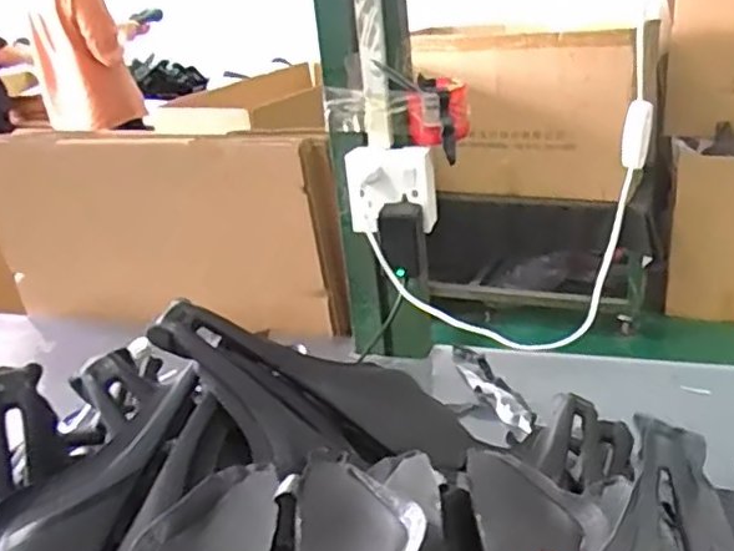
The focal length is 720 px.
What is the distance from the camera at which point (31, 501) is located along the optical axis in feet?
1.602

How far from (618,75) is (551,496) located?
2.270 m

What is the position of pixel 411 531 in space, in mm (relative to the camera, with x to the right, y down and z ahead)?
(25, 139, 393)

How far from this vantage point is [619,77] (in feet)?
7.902

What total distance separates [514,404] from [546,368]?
10.8 cm

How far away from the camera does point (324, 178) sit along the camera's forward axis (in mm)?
936

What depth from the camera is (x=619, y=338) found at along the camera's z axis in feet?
8.646

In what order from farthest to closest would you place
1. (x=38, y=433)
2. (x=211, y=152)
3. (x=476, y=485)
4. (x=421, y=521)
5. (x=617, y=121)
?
(x=617, y=121) → (x=211, y=152) → (x=38, y=433) → (x=476, y=485) → (x=421, y=521)

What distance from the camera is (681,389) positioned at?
2.600 ft

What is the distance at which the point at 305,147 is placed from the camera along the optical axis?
0.899 meters

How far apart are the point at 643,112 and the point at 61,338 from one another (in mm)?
814

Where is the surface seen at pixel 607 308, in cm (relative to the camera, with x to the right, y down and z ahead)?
(87.0, 11.9, 252.9)

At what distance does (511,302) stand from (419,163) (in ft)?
7.405

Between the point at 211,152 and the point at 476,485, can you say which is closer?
the point at 476,485

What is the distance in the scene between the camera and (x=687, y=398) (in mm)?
771

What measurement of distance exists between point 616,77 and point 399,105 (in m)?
1.893

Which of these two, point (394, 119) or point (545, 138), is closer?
point (394, 119)

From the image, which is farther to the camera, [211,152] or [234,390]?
[211,152]

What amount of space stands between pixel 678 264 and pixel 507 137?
853 millimetres

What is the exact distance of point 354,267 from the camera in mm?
879

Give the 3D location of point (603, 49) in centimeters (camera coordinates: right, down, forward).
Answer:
(79.8, -76.4, 234.8)

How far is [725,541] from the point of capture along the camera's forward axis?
0.372 meters

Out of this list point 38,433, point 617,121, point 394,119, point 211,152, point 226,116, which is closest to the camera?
point 38,433
